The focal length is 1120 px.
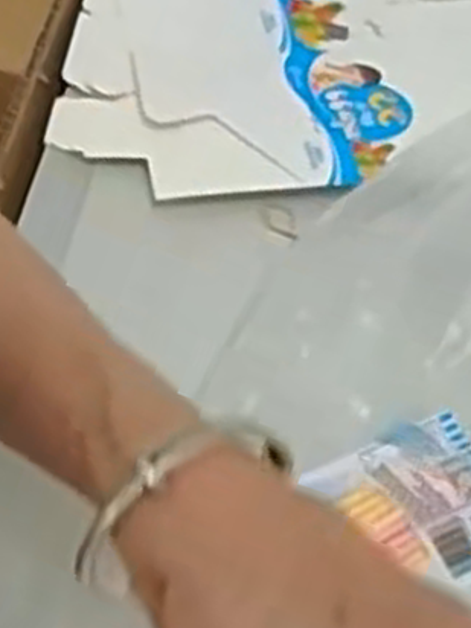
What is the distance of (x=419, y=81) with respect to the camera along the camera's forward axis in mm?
582

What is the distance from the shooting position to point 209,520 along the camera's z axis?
22.4 centimetres

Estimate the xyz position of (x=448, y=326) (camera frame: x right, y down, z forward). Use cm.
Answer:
(7.9, 0.6, 43.5)

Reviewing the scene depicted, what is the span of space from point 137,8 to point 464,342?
277 mm

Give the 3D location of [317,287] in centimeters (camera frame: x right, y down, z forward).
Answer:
(3.4, -1.0, 48.5)

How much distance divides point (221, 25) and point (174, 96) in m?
0.067

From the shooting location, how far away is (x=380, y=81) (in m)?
0.581

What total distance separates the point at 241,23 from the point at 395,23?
3.15 inches

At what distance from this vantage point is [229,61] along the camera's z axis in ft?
1.927

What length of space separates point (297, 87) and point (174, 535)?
391 mm

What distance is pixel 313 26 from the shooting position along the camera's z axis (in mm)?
617

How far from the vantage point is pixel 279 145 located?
0.542 metres

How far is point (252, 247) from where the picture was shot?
51.2 centimetres

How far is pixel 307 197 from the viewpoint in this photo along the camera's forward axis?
0.523 meters

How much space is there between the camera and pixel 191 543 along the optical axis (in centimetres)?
22.0

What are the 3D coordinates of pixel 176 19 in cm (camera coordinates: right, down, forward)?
(-3.2, -15.1, 60.4)
